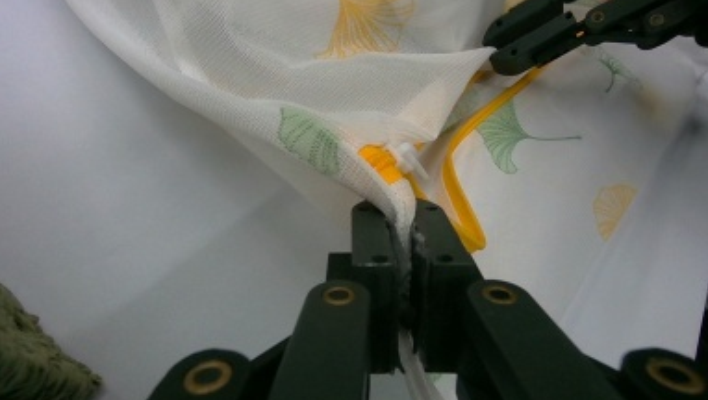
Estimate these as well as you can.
| relative depth the spot at (99, 30) wrt the spot at (71, 304) | 1.3 in |
| relative depth the spot at (549, 73) wrt the spot at (25, 115) | 4.5 in |
| relative depth the spot at (497, 78) wrt the spot at (143, 352) | 4.7 in |
| the spot at (4, 304) distance from lens | 4.2 in |
| estimated 3D distance, the spot at (25, 115) to the spot at (143, 352) | 4.0 in |
| estimated 3D distance, the spot at (4, 304) to the spot at (71, 304) | 0.8 in |
